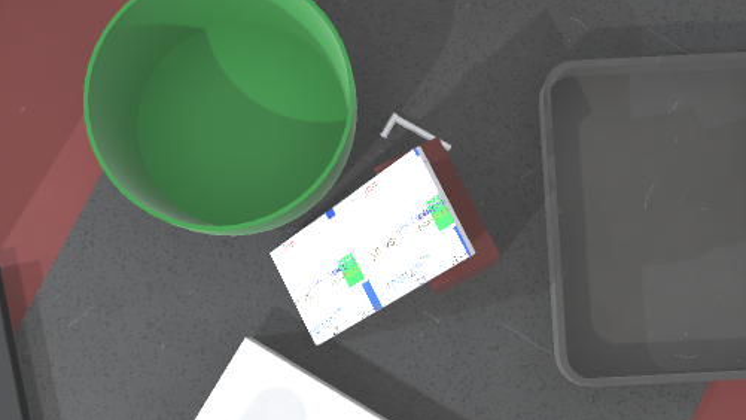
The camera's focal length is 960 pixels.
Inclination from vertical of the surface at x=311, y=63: 90 deg
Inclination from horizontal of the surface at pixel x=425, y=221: 41 deg
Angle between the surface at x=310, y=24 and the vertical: 6 deg
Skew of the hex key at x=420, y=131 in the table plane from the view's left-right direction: 30 deg
